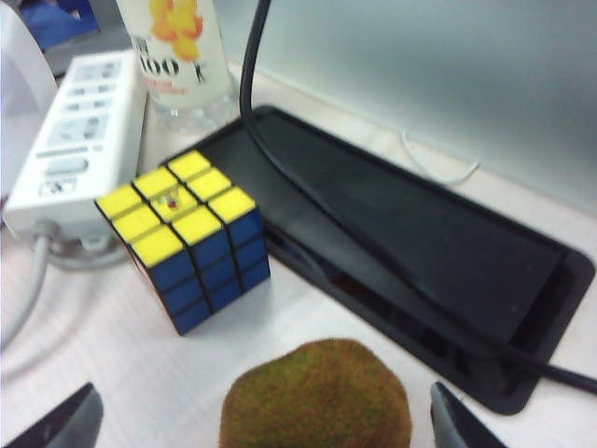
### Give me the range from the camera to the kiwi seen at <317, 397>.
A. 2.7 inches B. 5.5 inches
B

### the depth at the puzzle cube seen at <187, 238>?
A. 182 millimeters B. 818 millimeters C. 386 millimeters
A

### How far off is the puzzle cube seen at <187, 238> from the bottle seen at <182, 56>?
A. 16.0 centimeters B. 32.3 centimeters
A

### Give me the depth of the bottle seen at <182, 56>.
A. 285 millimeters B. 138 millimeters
A

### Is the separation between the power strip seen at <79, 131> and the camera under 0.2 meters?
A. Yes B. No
B

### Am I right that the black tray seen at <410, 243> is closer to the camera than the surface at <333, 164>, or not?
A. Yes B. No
A

